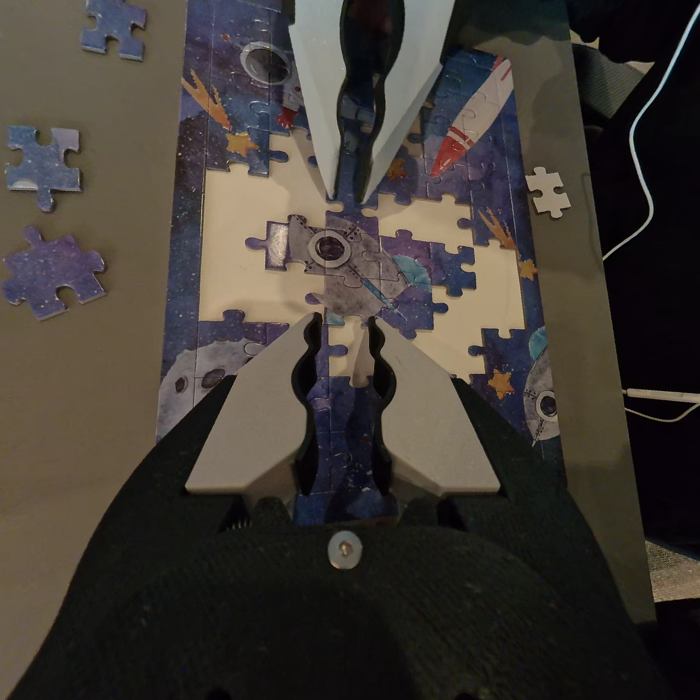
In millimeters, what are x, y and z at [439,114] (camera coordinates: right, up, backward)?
(59, 156, -195)

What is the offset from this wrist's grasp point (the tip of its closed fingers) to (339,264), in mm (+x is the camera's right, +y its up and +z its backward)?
(-6, 33, -9)

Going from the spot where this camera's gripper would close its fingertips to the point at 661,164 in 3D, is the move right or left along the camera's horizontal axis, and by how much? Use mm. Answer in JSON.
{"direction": "right", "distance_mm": 209}

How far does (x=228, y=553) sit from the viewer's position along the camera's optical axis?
0.163 ft

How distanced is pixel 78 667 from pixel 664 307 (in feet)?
0.952

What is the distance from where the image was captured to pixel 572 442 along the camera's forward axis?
17.9 centimetres

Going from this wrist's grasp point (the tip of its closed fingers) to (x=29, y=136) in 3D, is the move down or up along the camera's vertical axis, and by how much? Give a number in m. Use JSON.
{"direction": "up", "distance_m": 0.084}

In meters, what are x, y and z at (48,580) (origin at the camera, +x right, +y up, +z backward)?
(-0.116, -0.088, -0.113)

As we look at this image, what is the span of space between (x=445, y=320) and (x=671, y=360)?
15.0cm

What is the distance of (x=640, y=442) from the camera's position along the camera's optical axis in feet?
0.664

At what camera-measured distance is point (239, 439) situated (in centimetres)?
7.4

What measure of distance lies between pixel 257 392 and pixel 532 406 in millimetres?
165

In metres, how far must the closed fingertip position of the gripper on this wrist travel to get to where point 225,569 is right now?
0.118

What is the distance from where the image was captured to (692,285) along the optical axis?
0.589 feet

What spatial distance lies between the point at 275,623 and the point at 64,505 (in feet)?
0.425

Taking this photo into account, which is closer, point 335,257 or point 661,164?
point 335,257

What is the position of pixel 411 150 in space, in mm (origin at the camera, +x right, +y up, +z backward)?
(38, 126, -185)

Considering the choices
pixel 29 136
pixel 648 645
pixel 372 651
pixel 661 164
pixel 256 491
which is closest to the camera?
pixel 372 651

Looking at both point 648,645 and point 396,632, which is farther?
point 648,645

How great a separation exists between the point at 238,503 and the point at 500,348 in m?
0.166

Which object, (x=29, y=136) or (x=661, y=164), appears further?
(x=661, y=164)

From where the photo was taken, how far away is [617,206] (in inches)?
8.45

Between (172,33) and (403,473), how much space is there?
0.246 m

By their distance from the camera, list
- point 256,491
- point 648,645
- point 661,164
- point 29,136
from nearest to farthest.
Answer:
point 256,491, point 29,136, point 648,645, point 661,164

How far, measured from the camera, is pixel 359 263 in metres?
0.165

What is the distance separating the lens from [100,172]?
0.140 meters

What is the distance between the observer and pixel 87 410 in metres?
0.124
